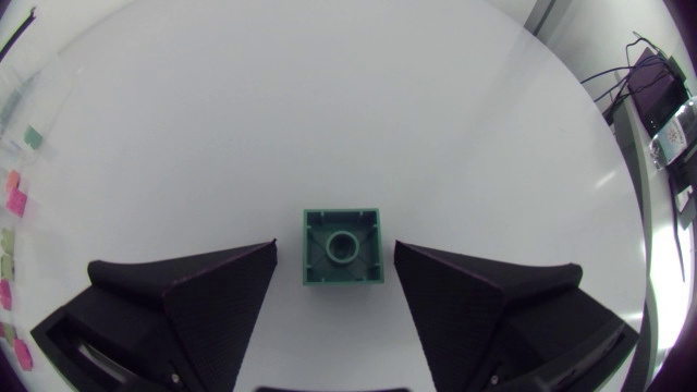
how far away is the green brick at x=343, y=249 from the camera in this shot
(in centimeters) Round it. 11 centimeters.
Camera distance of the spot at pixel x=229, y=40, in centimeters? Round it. 19 centimeters.
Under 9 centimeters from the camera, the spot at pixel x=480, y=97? No.
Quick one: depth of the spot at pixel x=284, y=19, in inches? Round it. 8 inches.
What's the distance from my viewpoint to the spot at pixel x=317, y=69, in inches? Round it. 7 inches.
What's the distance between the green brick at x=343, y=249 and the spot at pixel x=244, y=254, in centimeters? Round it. 4 centimeters.
